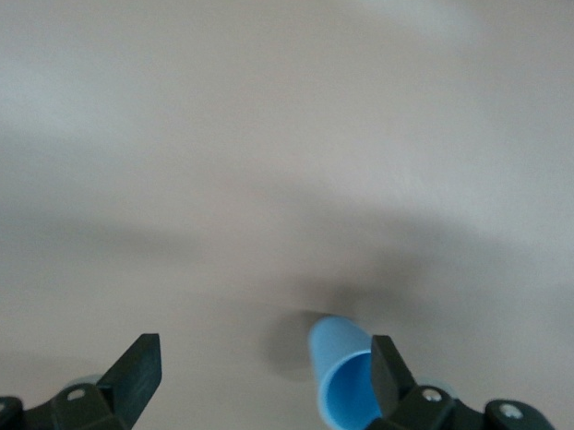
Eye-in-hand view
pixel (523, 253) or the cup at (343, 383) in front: The cup at (343, 383).
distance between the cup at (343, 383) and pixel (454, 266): 18.3 cm.
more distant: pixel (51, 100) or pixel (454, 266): Pixel (454, 266).
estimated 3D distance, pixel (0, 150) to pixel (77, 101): 8.4 cm.
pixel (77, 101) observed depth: 33.2 cm.
